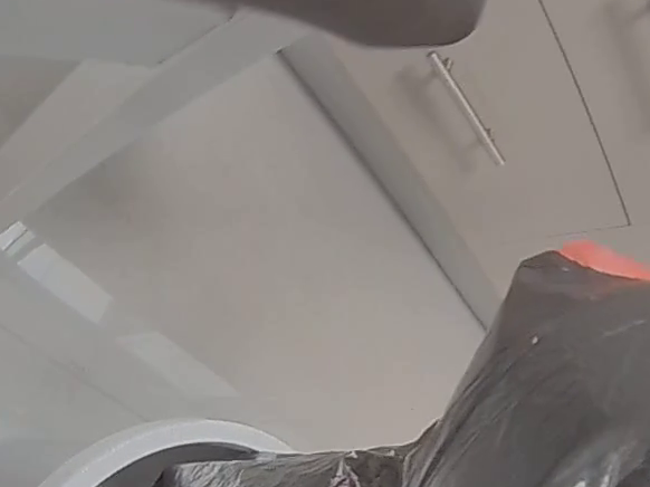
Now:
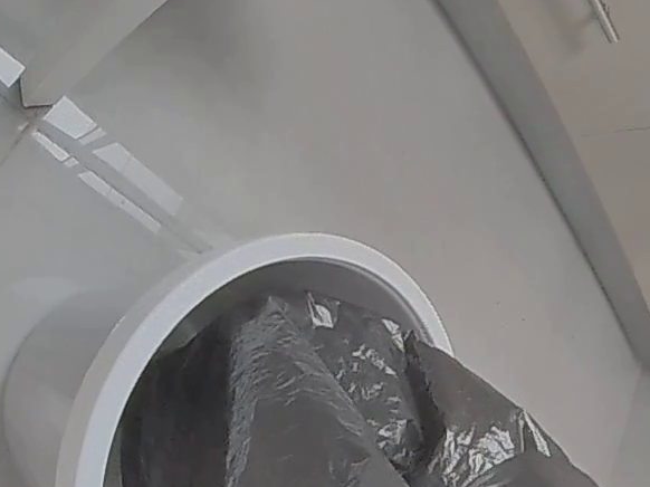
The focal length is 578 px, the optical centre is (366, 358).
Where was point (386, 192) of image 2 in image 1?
[292, 318]
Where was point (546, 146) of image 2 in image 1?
[451, 255]
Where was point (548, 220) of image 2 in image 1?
[459, 323]
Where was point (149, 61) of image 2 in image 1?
[54, 215]
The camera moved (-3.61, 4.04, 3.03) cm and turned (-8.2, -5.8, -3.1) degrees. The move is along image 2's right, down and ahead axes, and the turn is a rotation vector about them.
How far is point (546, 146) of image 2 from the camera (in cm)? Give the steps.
In image 1: (451, 255)
Lens distortion: too large to triangulate
Depth ≈ 83.9 cm
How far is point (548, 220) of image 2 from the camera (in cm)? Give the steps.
In image 1: (459, 323)
Lens distortion: too large to triangulate
Depth ≈ 92.7 cm
